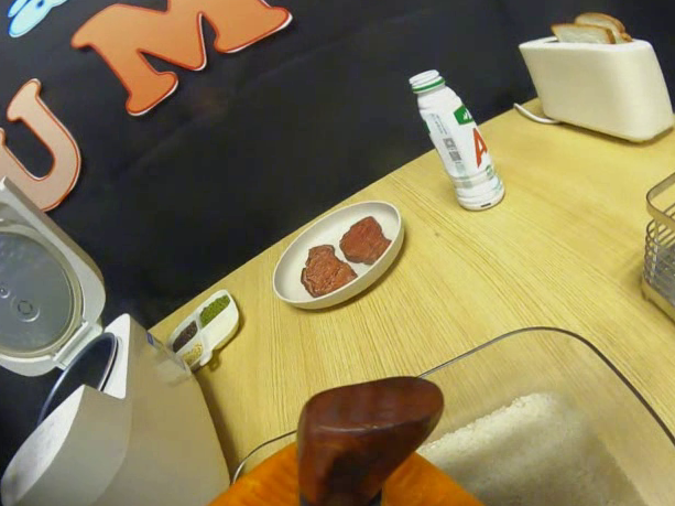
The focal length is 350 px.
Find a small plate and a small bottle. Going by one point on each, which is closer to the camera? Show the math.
Small plate: at (330, 226), depth ≈ 56.9 cm
Small bottle: at (458, 141), depth ≈ 35.0 cm
Comparison: 35.0 < 56.9
Answer: small bottle
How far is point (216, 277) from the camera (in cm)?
82.2
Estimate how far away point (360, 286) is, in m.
0.418
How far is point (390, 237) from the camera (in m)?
0.462
